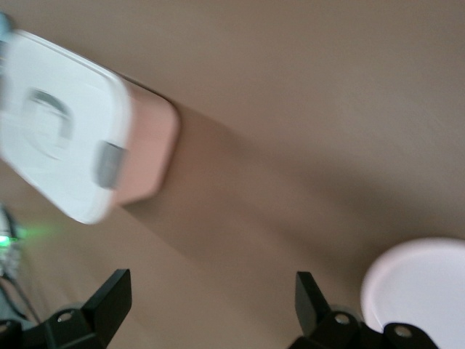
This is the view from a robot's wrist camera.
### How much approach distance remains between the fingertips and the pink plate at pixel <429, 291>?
6.8 inches

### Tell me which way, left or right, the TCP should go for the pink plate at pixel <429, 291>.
right

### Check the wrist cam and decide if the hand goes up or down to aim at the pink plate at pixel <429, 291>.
down

